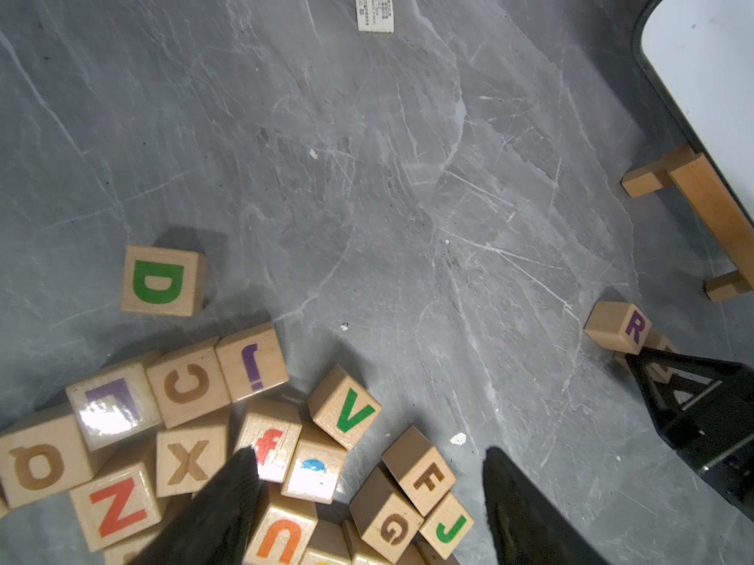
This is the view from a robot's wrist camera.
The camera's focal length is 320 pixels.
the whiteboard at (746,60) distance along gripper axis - 7 inches.
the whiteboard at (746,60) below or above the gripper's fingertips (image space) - Above.
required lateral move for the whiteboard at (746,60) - Right.
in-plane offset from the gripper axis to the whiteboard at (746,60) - 9 inches to the right and 5 inches up.
